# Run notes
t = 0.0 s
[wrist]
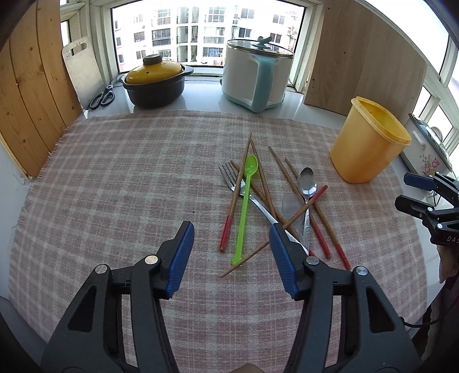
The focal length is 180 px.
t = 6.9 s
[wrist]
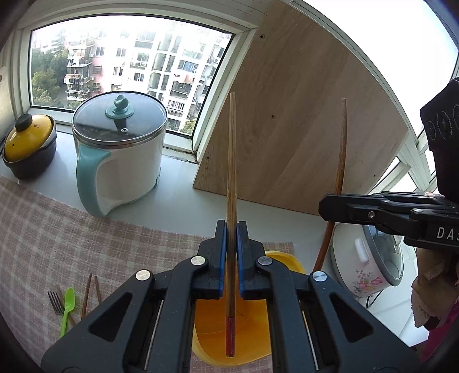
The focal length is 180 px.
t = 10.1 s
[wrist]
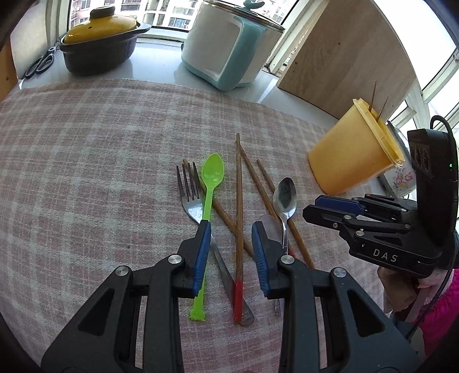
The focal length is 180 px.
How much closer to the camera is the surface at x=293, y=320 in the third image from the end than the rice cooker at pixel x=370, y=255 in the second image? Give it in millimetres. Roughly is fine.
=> 112
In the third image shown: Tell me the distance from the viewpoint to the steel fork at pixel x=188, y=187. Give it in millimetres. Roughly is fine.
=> 181
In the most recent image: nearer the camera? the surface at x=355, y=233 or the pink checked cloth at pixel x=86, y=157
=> surface at x=355, y=233
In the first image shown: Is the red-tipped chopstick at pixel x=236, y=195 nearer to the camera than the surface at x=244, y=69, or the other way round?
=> red-tipped chopstick at pixel x=236, y=195
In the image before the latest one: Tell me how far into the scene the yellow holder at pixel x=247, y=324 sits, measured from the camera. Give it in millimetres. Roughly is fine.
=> 221
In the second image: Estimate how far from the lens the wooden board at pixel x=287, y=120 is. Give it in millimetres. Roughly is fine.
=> 304
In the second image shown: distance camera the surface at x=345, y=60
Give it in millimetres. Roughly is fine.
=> 223
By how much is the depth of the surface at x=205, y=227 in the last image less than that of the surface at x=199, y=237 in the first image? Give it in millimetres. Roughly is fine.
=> 108
